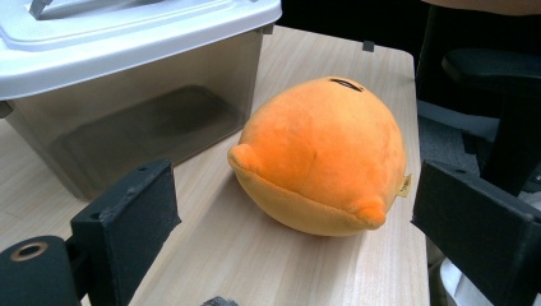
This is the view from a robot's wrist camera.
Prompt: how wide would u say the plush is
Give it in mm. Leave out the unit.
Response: 114

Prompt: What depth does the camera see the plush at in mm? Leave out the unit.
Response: 173

